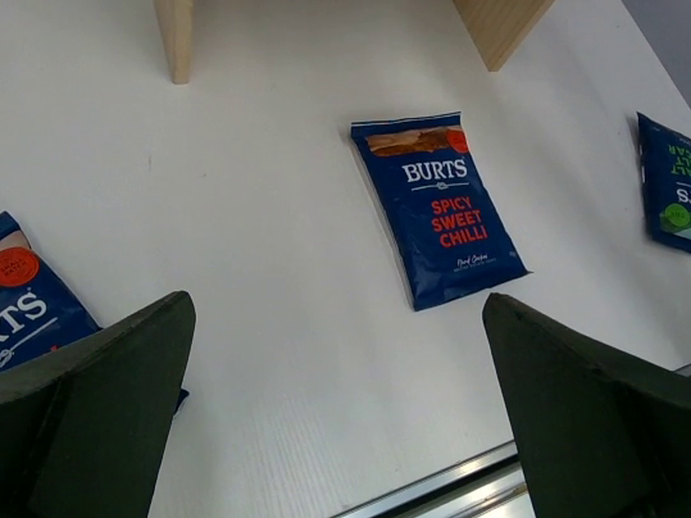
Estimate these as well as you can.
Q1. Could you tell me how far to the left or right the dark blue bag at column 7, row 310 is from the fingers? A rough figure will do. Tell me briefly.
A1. It comes to 23 cm to the left.

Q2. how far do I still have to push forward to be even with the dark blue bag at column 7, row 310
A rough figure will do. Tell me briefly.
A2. 10 cm from the fingertips.

